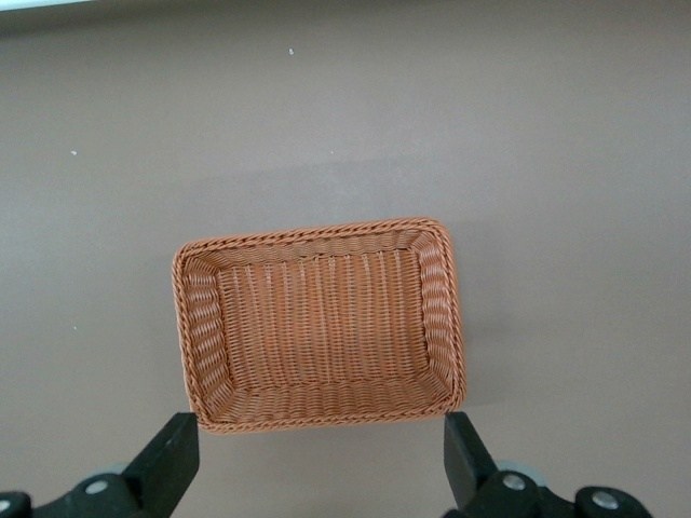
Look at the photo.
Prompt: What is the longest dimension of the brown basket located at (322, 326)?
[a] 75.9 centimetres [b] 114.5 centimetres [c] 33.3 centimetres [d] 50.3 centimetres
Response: [c]

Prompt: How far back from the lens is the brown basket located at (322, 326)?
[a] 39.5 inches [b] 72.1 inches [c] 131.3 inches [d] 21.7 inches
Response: [d]

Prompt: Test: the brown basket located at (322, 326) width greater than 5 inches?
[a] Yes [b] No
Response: [a]

